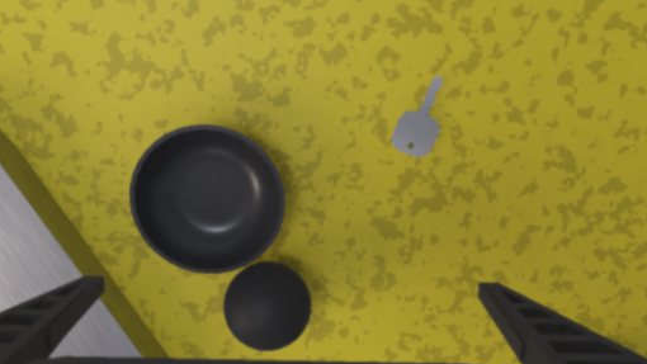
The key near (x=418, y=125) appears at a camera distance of 0.353 m.
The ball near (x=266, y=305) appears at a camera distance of 0.328 m.
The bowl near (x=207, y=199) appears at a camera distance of 0.362 m.
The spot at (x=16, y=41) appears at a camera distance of 0.339 m.
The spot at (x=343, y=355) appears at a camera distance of 0.395 m.
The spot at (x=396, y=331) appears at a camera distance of 0.391 m.
